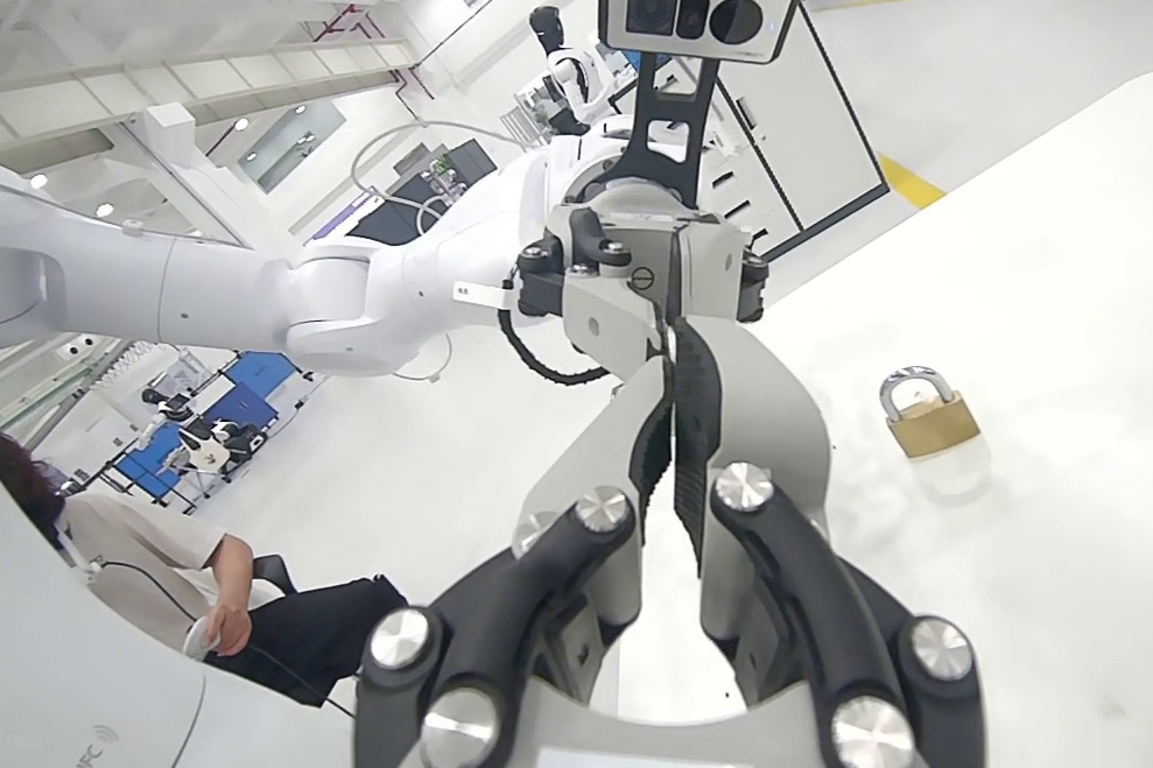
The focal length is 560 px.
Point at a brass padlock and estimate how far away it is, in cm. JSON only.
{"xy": [936, 423], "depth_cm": 32.1}
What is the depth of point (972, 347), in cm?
37.2
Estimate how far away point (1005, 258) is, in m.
0.414
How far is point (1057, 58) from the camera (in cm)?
216.0
